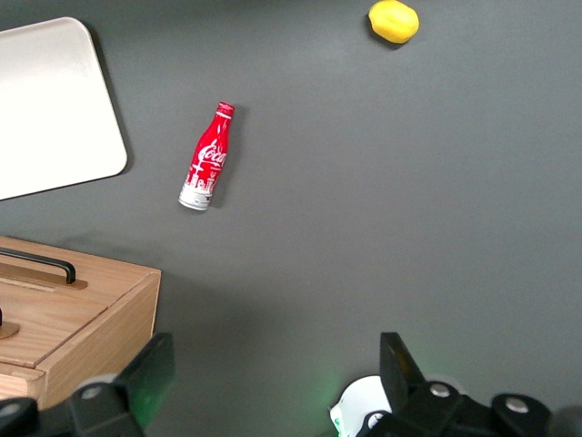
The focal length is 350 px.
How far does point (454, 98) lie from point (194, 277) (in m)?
0.584

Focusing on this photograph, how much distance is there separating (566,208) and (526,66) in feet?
0.906

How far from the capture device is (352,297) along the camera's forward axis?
688 mm

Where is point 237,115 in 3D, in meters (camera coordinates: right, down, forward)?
(-0.102, -0.185, 0.625)

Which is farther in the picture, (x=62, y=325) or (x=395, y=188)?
(x=395, y=188)

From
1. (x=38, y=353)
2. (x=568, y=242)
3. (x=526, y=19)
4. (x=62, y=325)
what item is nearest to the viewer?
(x=38, y=353)

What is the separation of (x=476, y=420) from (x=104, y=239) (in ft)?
2.331

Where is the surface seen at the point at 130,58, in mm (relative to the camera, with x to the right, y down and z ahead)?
(-288, -281, 608)

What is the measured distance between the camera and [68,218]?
660 millimetres

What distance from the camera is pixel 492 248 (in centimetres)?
67.0

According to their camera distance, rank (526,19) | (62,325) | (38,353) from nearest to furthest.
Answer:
(38,353)
(62,325)
(526,19)

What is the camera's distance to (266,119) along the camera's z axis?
0.626 m

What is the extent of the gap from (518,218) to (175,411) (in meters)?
0.796

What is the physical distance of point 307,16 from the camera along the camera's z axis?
59.6cm

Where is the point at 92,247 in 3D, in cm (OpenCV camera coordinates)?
(-39.1, 5.4, 67.1)

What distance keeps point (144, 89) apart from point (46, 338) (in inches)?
16.69

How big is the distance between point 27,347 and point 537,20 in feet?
2.933

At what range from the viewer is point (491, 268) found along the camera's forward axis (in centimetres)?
67.7

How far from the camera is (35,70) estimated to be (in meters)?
0.611

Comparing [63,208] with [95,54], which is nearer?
[95,54]

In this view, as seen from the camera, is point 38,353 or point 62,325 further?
point 62,325

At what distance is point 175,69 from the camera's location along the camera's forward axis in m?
0.611

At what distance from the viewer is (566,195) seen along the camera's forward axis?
2.136 feet
